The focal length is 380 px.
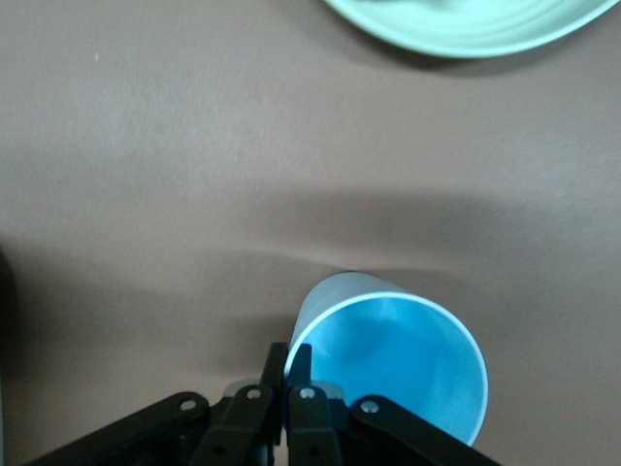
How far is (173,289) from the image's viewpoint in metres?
0.216

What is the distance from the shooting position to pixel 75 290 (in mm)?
216

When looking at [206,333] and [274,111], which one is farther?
[206,333]

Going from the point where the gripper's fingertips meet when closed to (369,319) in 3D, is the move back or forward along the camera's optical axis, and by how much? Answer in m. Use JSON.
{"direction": "forward", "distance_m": 0.051}

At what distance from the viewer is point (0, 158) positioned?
0.672 ft

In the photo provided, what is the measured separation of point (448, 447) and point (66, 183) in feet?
0.725

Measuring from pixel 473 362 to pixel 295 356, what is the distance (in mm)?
69

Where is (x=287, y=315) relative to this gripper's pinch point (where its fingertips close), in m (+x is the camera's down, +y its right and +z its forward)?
(-0.017, -0.005, 0.053)

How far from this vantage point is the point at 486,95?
0.196 m

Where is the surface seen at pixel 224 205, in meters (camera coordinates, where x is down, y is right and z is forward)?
(-0.018, -0.049, 0.208)

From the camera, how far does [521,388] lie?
0.730 ft

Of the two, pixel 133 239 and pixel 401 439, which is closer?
pixel 401 439

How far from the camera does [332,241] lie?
8.27 inches

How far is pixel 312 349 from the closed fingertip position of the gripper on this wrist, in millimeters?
53

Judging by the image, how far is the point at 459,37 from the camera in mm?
182

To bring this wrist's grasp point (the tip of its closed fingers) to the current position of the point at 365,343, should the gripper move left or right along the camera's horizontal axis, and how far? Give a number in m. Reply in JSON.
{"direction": "right", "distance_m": 0.040}

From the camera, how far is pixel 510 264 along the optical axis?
211 mm

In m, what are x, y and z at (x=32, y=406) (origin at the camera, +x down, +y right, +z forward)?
(0.103, -0.172, 0.229)

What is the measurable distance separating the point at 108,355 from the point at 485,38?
268 mm

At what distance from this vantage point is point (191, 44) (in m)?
0.194

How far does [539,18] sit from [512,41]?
0.022 m

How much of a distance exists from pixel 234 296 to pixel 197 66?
0.414 feet

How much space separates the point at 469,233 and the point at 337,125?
0.094 metres

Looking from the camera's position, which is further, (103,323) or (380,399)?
(103,323)

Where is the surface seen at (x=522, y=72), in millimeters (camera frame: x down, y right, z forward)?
(-86, 109, 194)
